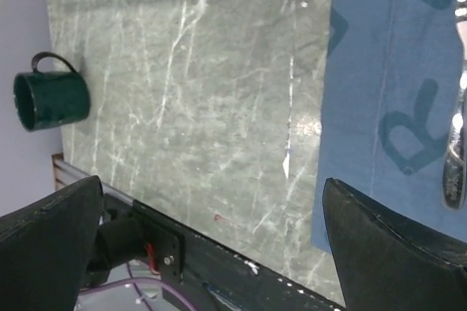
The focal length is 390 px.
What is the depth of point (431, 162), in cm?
26.3
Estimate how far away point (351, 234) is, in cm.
11.7
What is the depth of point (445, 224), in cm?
26.5
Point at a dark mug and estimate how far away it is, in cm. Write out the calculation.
Position in the image: (52, 98)
Endpoints: (14, 97), (83, 81)
Size in pixels = √((83 − 14)² + (97 − 81)²) = 71 px
True size ≈ 10.5 cm
Depth = focal length × true size / size in pixels = 390 × 10.5 / 71 = 57.7 cm
